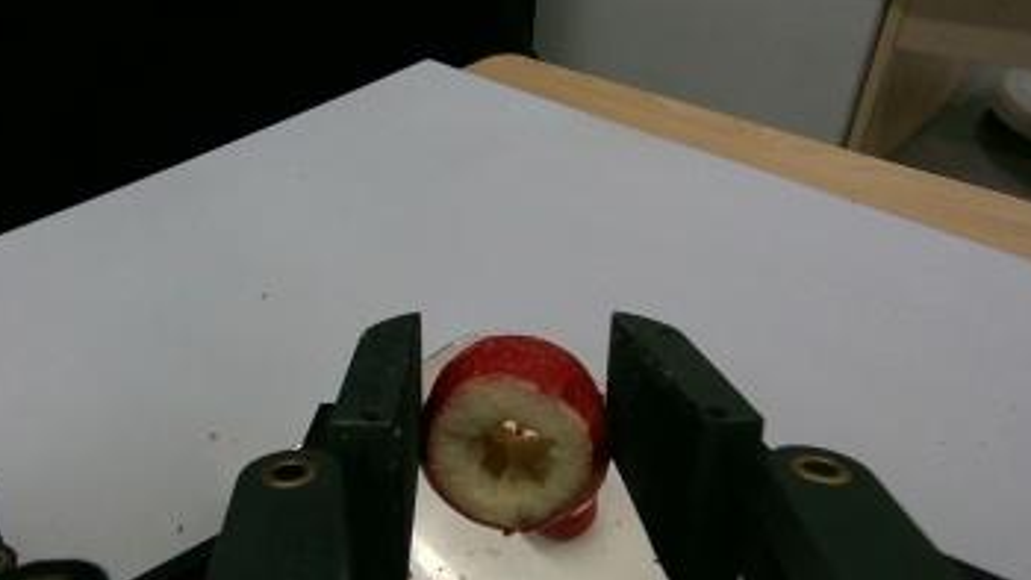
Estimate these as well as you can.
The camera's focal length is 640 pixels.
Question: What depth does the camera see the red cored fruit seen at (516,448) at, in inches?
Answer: The camera is 3.3 inches from the red cored fruit seen at (516,448).

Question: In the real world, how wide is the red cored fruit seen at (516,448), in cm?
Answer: Maybe 2.3 centimetres.

